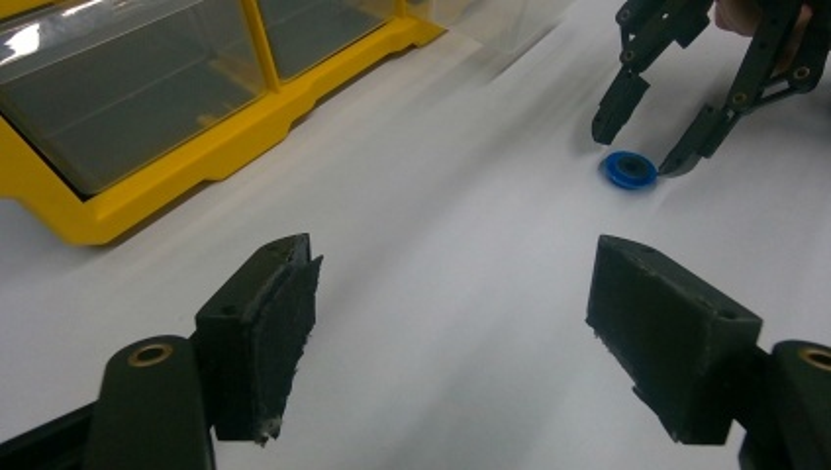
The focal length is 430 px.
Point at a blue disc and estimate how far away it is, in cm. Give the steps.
Position in the image: (630, 171)
Endpoints: (603, 162), (655, 179)
Size in the image = √((655 - 603)² + (179 - 162)²) = 55 px
Real size ≈ 3.0 cm
Depth = focal length · real size / size in the image = 430 · 3.0 / 55 = 23.5 cm
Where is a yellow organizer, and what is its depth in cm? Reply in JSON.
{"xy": [157, 89], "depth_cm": 21.1}
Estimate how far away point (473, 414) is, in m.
0.176
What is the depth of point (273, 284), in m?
0.079
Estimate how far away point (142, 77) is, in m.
0.201
